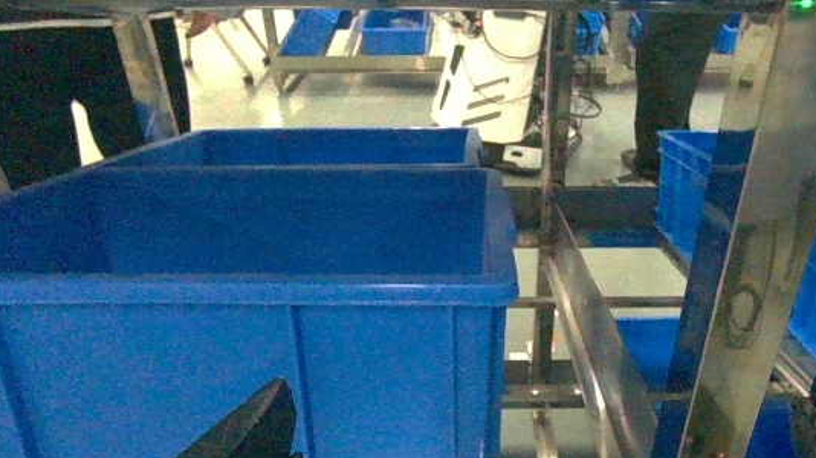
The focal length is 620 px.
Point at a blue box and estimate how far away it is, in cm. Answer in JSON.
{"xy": [265, 148], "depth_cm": 101.1}
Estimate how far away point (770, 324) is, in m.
0.295
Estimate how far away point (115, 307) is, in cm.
37.9
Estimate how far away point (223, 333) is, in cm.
38.8
